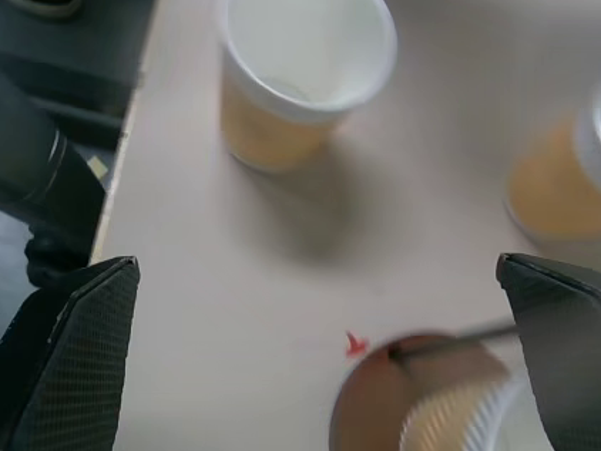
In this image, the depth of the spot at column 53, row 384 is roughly 6.4 cm.
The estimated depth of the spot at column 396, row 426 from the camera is 27.5 cm.
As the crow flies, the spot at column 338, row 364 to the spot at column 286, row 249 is 6.4 cm.
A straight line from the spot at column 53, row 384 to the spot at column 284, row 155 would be 21.6 cm long.
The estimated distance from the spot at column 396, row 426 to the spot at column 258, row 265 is 10.3 cm.
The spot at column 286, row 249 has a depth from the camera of 29.4 cm.
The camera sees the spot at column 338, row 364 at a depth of 28.2 cm.
